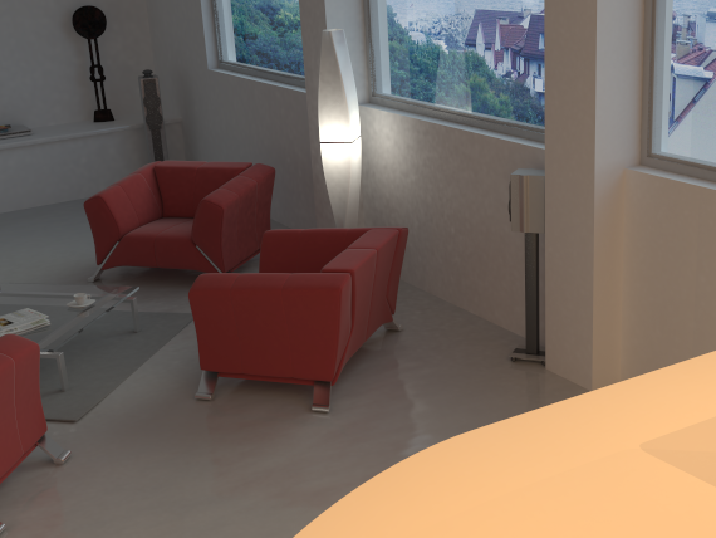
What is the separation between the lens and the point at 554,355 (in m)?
6.25

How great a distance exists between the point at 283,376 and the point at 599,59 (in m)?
2.35

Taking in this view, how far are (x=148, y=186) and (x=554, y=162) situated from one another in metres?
3.82

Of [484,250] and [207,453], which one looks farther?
[484,250]

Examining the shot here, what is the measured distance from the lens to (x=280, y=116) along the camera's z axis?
9.25m

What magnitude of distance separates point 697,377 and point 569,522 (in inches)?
21.4

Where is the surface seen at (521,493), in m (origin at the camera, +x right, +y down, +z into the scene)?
(0.24, 0.33, 1.60)

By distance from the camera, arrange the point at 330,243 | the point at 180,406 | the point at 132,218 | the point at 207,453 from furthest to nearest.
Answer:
the point at 132,218
the point at 330,243
the point at 180,406
the point at 207,453

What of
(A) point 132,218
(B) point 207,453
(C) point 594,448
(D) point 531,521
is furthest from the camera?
(A) point 132,218

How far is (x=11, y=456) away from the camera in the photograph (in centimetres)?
530

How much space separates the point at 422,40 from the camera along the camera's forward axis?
7.39 meters

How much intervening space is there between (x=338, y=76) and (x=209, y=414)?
2581mm

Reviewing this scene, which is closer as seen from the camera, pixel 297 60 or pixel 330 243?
pixel 330 243

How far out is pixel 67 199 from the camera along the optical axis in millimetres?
10976

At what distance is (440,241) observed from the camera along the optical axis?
746cm

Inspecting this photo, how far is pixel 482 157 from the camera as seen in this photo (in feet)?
22.4

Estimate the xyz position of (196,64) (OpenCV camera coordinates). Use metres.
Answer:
(-1.52, -1.92, 10.66)

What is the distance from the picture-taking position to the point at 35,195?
35.5ft

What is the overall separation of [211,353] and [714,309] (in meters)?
2.70

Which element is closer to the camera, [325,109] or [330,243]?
[330,243]

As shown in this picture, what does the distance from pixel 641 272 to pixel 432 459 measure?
428cm

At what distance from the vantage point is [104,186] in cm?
1113

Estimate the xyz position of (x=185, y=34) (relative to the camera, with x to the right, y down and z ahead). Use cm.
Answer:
(-164, -222, 1075)
